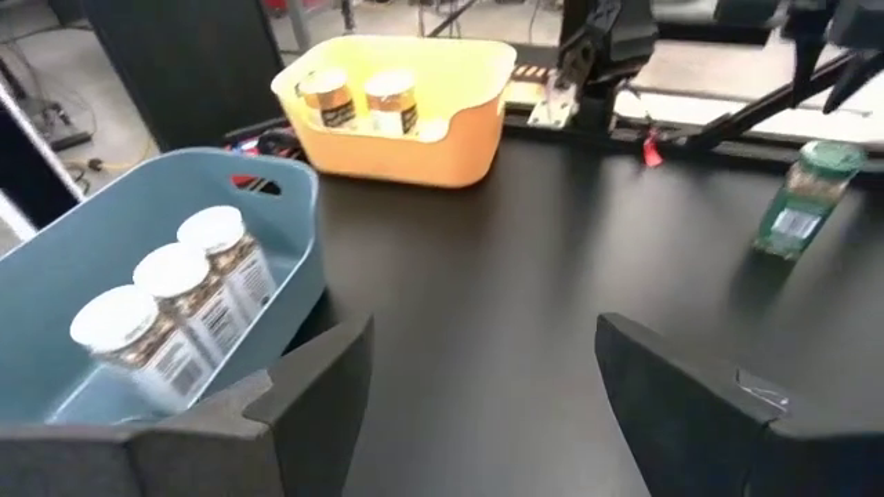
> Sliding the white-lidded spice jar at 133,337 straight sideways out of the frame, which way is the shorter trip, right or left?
left
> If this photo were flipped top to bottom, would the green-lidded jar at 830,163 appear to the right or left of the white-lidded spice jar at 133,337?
right
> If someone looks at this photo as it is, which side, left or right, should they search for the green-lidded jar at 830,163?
right
